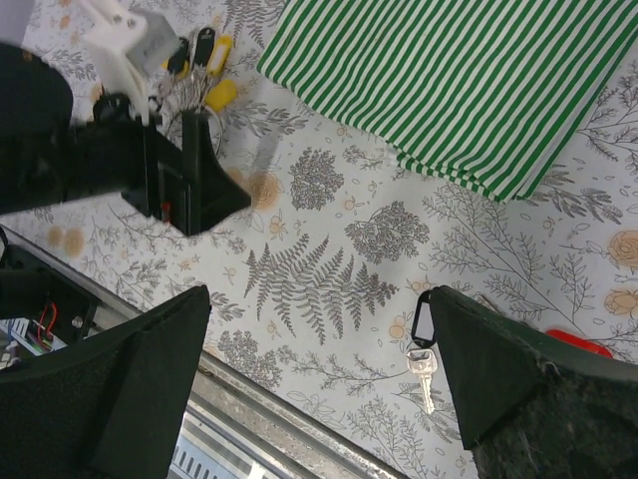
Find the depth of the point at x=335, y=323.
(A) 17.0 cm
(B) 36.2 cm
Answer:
(B)
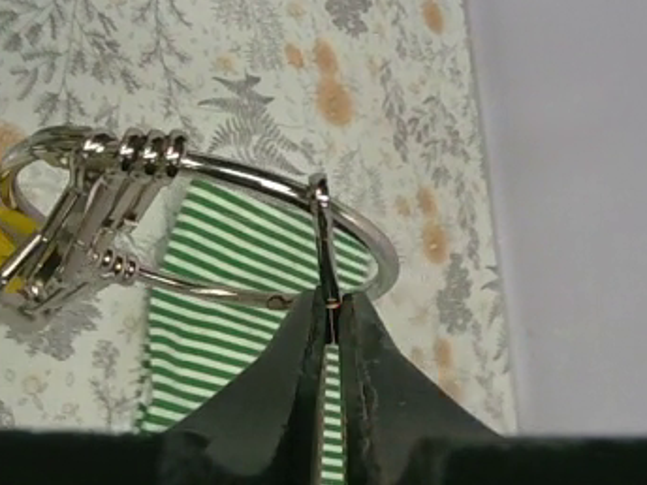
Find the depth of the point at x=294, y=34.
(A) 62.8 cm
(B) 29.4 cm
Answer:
(A)
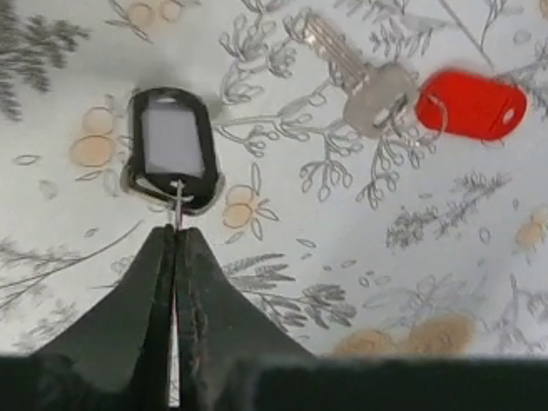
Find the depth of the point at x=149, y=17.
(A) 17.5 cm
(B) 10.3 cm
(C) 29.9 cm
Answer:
(A)
